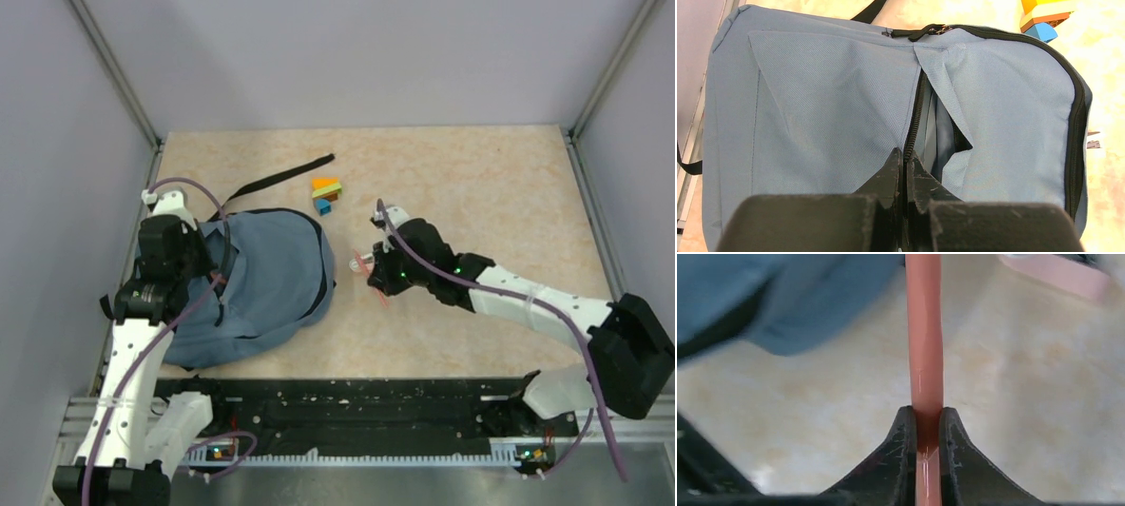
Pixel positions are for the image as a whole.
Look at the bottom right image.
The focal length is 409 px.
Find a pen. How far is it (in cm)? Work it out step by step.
Location: (924, 317)
Opposite edges: (911, 388), (944, 388)
Size in the image = 944 − 911 = 33 px
Actual size ≈ 1.0 cm
Distance = focal length × actual size / size in the image = 409 × 1.0 / 33 = 12.4 cm
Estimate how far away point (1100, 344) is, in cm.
23.3
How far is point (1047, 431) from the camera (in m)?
0.243
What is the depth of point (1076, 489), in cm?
24.0
